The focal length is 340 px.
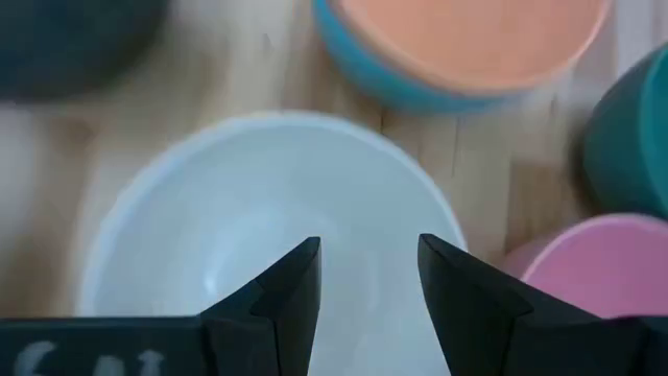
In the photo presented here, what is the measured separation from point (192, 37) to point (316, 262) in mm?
189

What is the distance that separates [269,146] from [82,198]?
12.1cm

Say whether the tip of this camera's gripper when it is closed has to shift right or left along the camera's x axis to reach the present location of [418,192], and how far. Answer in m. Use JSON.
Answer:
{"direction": "right", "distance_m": 0.026}

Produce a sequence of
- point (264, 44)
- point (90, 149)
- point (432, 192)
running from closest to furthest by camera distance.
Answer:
point (432, 192) → point (90, 149) → point (264, 44)

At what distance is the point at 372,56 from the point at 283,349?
121mm

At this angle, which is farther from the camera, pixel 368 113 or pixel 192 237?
pixel 368 113

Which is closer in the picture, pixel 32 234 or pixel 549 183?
pixel 32 234

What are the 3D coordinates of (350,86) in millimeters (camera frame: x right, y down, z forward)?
(8, -70, 225)

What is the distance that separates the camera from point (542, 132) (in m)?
0.25

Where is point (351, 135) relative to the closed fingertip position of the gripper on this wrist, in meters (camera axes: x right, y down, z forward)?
(-0.004, -0.043, 0.035)

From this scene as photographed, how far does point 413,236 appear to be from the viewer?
16.4cm

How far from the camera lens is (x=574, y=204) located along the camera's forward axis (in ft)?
0.80

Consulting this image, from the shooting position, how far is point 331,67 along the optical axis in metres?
0.23

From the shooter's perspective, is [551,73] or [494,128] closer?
[551,73]

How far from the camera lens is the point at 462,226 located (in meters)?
0.23

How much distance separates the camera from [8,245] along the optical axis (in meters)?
0.18

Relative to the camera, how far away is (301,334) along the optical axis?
0.245 feet

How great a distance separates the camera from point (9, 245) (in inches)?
7.00

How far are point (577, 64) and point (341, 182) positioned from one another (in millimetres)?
229

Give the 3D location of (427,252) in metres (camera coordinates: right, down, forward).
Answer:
(0.026, 0.017, 0.096)

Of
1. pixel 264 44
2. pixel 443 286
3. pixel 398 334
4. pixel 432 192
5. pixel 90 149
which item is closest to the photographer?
pixel 443 286

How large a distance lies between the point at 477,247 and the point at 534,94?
12.5cm

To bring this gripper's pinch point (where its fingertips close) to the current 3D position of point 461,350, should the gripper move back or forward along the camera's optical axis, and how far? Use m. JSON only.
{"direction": "back", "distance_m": 0.033}

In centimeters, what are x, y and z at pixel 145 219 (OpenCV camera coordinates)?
(-7.6, 1.1, 13.4)

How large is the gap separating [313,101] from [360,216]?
0.09 meters

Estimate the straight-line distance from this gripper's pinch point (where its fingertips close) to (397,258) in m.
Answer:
0.07

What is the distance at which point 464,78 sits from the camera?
0.465ft
